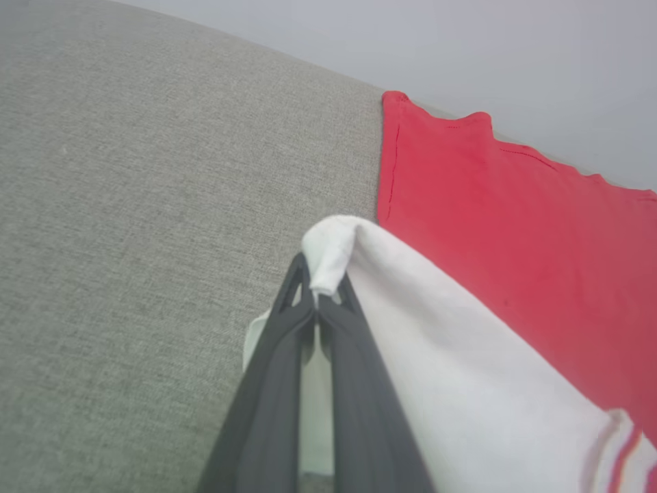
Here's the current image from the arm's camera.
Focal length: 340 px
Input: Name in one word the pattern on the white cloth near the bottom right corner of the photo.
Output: Stripes
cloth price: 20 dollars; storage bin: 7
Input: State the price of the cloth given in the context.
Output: 20 dollars
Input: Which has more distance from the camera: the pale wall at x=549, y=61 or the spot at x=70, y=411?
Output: The pale wall at x=549, y=61
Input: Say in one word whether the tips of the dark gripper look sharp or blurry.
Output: Blurry
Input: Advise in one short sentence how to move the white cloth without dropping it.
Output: Keep the jaws closed firmly on the pinched fold and lift it slowly.
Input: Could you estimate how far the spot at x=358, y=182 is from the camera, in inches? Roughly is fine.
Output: 9 inches
